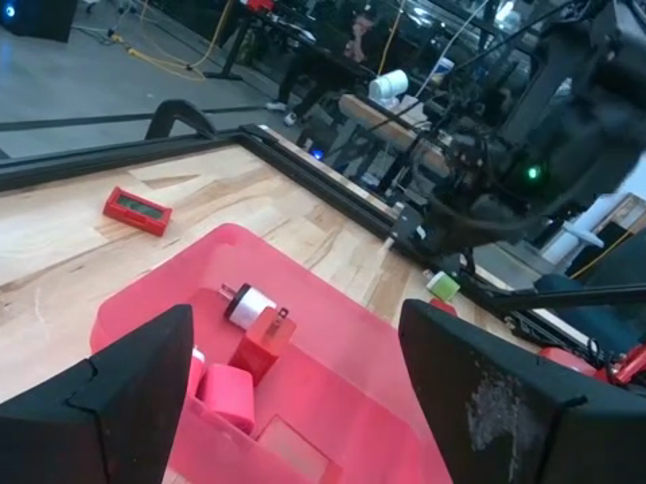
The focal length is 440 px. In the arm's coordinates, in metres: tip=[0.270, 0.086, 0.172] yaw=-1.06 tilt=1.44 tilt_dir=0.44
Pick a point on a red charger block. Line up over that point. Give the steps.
Red charger block: at (228, 382)
Spot straight below the gripper: below the image
Offset right in the image: about 0.033 m
Offset up in the image: about 0.116 m
Image right, in the arm's axes = (cos(yaw), sin(yaw)) = (cos(-1.06), sin(-1.06)) = (0.489, -0.872)
Image up, in the arm's axes = (-sin(yaw), cos(yaw)) = (0.872, 0.489)
Move = offset right * image right + offset up * image up = 0.033 * (0.489, -0.872) + 0.116 * (0.872, 0.489) = (0.117, 0.028) m
Goal = tip + move = (0.270, 0.086) + (0.117, 0.028) = (0.387, 0.114) m
Length of the move = sqrt(0.117^2 + 0.028^2) = 0.120 m
Already lined up (within 0.02 m)? 0.120 >= 0.02, so no
